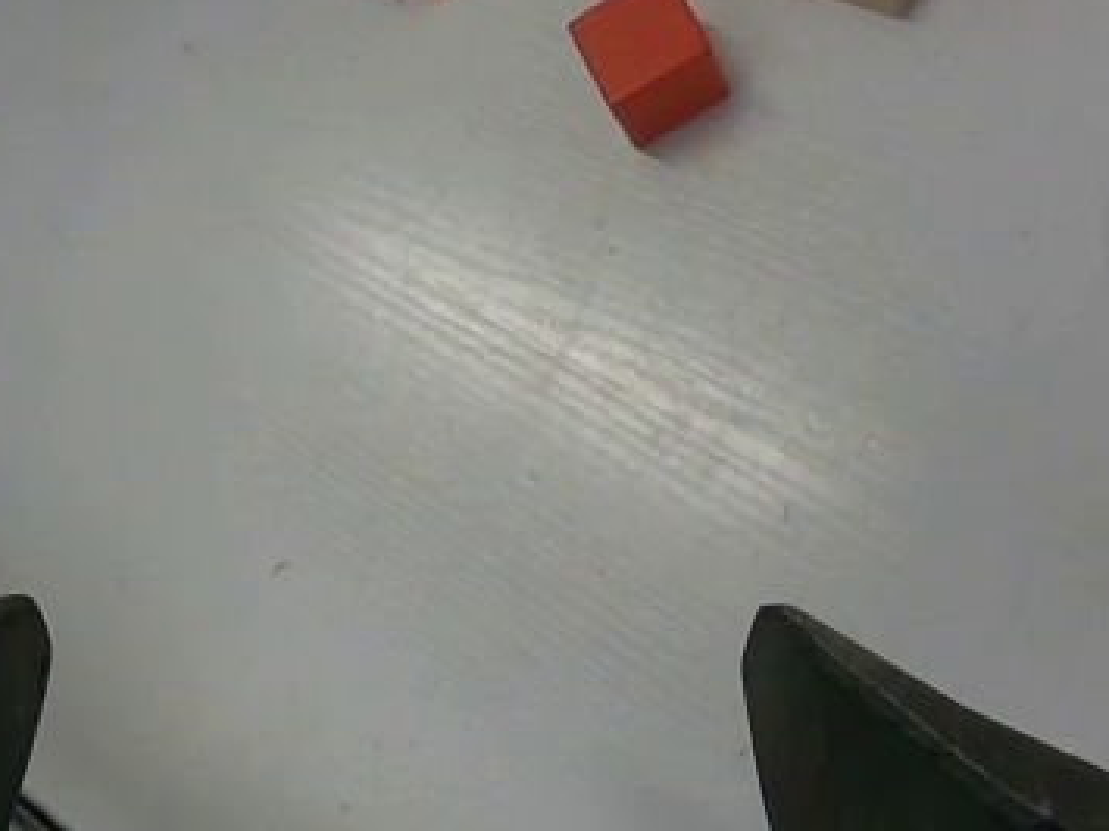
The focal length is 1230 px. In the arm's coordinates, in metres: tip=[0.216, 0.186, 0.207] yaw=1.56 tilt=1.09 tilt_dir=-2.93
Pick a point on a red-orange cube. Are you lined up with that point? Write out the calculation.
Red-orange cube: pixel (648, 51)
Where the gripper would land if lowered vertically: (705, 657)
Gap right in the image ≈ -0.002 m
Gap up in the image ≈ 0.153 m
Image right, in the arm's axes = (cos(yaw), sin(yaw)) = (cos(1.56), sin(1.56)) = (0.011, 1.000)
Image up, in the arm's axes = (-sin(yaw), cos(yaw)) = (-1.000, 0.011)
Move = gap right × image right + gap up × image up = -0.002 × (0.011, 1.000) + 0.153 × (-1.000, 0.011) = (-0.153, 0.000) m
New position = tip + move = (0.216, 0.186) + (-0.153, 0.000) = (0.063, 0.186) m
Length of the move = √((-0.153)² + 0.000²) = 0.153 m
Lined up (within 0.02 m)? 0.153 ≥ 0.02, so no
